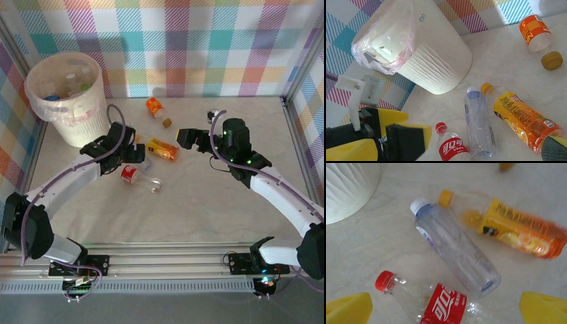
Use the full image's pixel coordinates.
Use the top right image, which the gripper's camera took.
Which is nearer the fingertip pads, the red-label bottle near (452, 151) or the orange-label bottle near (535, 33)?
The red-label bottle is nearer.
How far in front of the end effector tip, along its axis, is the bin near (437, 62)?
Approximately 39.3 cm.
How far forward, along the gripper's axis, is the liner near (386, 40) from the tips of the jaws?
That'd be 32.9 cm.
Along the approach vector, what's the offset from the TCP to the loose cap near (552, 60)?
Approximately 27.0 cm.
